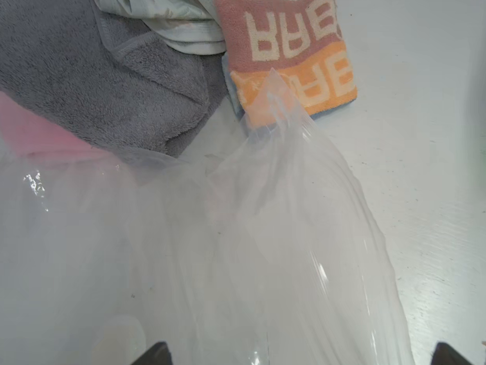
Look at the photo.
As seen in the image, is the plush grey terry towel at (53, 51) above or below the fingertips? above
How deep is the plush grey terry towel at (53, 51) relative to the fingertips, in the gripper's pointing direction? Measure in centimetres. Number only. 19.8
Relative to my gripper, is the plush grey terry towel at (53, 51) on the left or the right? left
